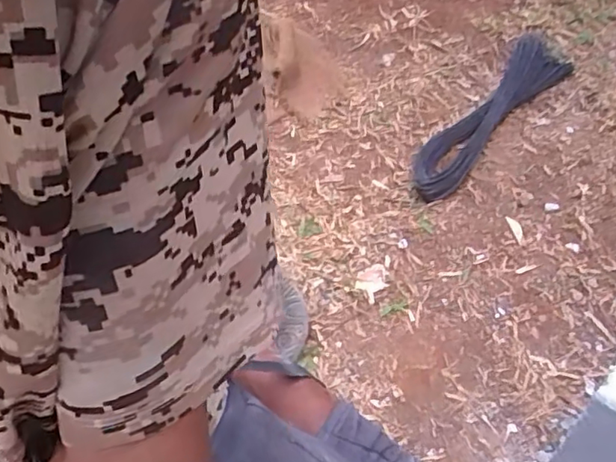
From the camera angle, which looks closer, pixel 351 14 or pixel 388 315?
pixel 388 315

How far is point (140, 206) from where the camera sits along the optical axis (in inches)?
8.42

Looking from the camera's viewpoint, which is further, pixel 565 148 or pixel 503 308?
pixel 565 148

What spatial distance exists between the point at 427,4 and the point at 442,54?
6.46 inches

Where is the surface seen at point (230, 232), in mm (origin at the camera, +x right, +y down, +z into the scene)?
(-34, 1, 267)

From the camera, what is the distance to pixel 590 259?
87.0 centimetres

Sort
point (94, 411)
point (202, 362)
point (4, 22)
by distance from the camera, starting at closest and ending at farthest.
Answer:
1. point (4, 22)
2. point (94, 411)
3. point (202, 362)

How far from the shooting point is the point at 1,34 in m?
0.161

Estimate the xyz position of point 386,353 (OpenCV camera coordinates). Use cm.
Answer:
(10.4, 16.2, 78.6)

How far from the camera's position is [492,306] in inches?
32.04

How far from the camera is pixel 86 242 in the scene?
210mm

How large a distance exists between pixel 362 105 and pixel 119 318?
2.904 feet

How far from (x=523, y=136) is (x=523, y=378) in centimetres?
47.0

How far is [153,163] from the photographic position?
0.691 feet

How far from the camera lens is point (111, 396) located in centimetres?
23.9

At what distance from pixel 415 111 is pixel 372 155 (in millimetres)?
122

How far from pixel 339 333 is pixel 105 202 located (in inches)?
24.93

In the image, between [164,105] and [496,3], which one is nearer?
[164,105]

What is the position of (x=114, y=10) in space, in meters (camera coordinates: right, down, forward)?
(-0.056, -0.064, 0.179)

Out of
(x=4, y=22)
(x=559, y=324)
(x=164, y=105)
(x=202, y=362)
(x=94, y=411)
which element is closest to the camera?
(x=4, y=22)

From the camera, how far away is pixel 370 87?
107.5 cm

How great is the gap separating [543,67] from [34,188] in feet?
3.546

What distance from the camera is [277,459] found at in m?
0.494
